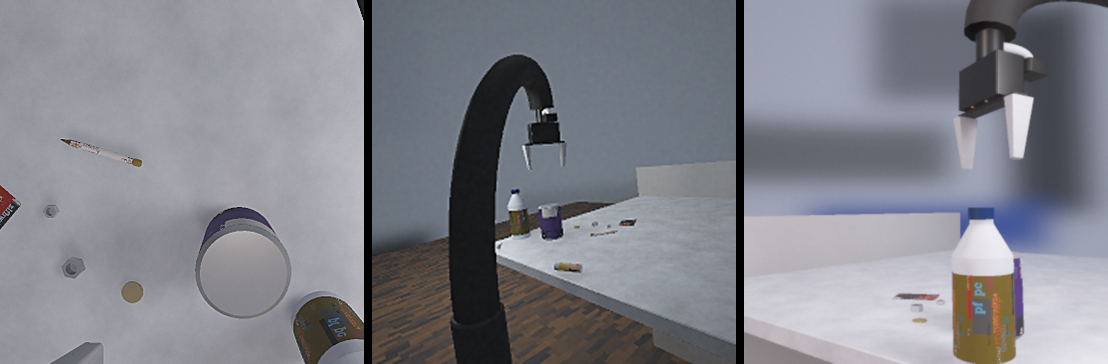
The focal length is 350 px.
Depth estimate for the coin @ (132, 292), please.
38.8 cm
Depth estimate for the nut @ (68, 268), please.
39.2 cm
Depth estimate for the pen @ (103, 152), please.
37.6 cm
